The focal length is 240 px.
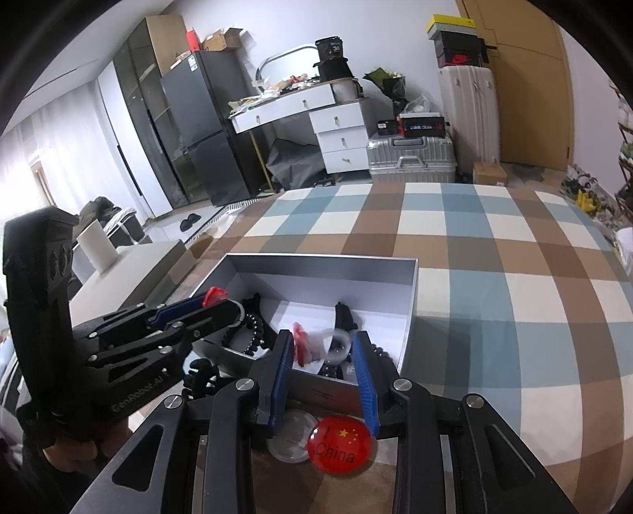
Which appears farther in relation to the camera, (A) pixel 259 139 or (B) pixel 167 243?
(A) pixel 259 139

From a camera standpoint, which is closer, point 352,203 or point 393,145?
point 352,203

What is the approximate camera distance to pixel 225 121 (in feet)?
4.890

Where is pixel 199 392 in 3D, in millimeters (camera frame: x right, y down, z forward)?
(-99, 93, 159)

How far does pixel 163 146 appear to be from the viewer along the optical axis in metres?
1.817

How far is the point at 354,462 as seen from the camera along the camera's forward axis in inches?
4.60

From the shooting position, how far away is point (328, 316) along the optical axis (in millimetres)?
222

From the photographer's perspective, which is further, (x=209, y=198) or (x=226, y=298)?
(x=209, y=198)

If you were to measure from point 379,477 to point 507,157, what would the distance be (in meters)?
2.131

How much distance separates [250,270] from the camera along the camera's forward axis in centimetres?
23.7

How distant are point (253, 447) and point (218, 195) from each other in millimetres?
2225

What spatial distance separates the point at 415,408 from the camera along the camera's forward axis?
65 millimetres

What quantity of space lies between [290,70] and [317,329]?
6.644ft

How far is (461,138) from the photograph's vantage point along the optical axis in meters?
1.060

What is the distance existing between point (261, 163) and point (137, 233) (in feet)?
3.564

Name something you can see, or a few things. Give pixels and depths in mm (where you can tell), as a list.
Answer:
- open grey box (317,262): 197 mm
- grey lid-like slab (131,261): 384 mm
- white roll (97,245)
- clear disc (288,435)

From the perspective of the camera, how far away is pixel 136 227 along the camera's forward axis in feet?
4.319

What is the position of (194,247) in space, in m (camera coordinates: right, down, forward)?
(-0.234, -0.049, 0.394)
